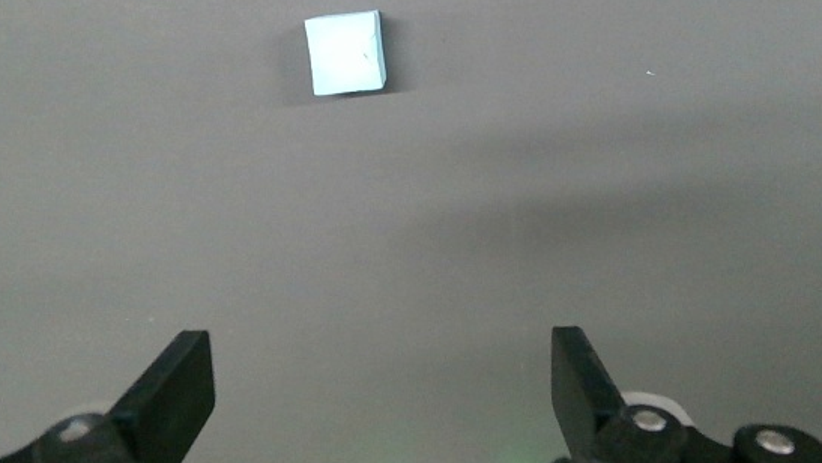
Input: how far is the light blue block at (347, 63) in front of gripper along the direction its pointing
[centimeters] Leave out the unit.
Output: 32.8
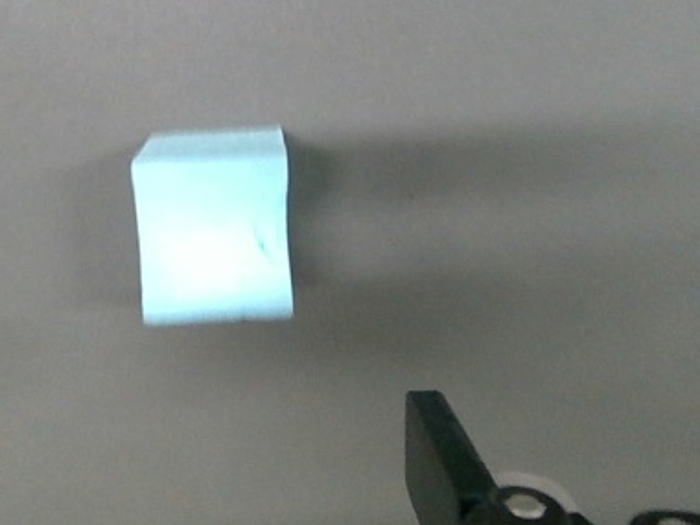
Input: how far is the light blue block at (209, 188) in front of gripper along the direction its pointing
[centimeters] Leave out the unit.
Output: 10.1
